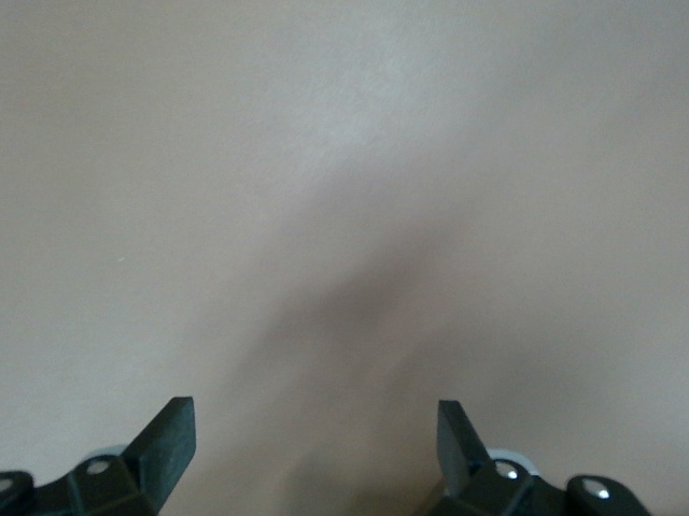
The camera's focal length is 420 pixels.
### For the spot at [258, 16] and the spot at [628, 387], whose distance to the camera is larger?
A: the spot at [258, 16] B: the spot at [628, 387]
B: the spot at [628, 387]

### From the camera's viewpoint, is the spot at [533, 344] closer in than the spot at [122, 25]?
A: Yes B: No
B: No

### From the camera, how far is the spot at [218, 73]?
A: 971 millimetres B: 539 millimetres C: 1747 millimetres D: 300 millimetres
D: 300 millimetres

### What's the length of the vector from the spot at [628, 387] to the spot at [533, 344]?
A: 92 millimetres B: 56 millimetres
A: 92 millimetres

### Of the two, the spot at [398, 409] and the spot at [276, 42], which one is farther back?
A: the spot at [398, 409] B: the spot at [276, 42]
A: the spot at [398, 409]

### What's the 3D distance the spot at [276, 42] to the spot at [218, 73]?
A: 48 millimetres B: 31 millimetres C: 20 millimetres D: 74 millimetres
A: 48 millimetres

